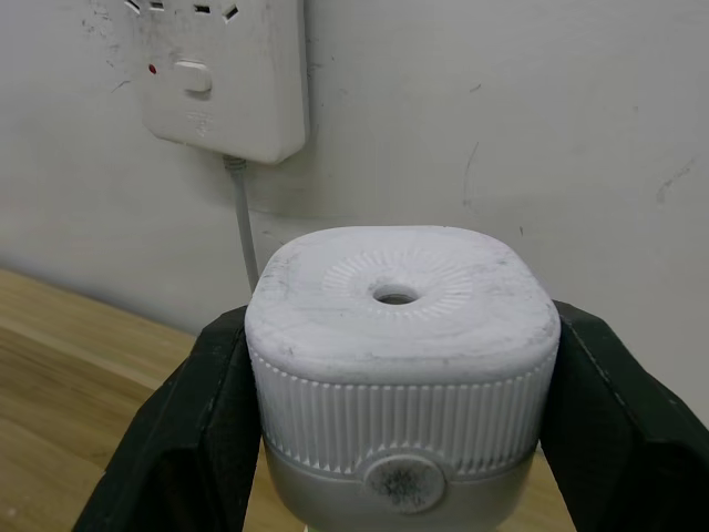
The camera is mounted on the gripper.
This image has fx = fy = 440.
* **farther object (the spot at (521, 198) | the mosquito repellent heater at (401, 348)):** The spot at (521, 198).
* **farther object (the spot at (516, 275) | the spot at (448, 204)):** The spot at (448, 204).
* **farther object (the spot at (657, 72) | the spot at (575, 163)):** The spot at (575, 163).
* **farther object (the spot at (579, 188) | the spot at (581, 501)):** The spot at (579, 188).
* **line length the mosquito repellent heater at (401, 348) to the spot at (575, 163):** 14.9 centimetres.
